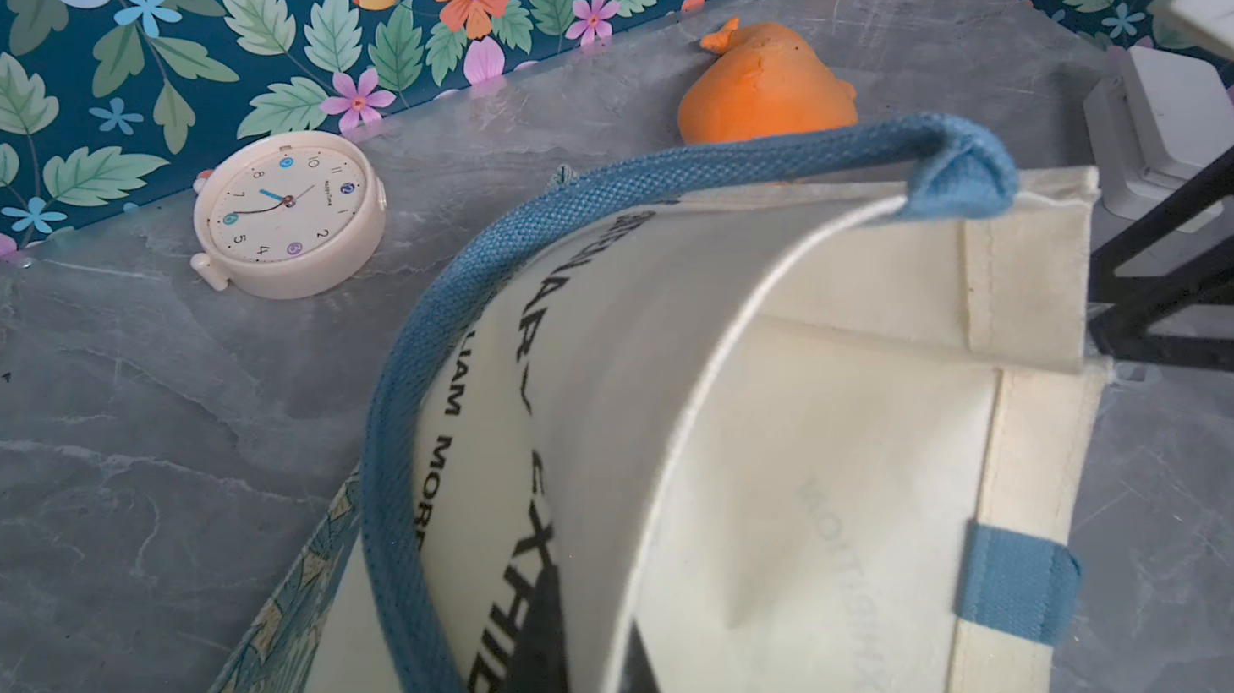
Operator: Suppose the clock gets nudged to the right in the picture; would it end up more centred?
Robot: yes
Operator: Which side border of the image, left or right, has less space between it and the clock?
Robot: left
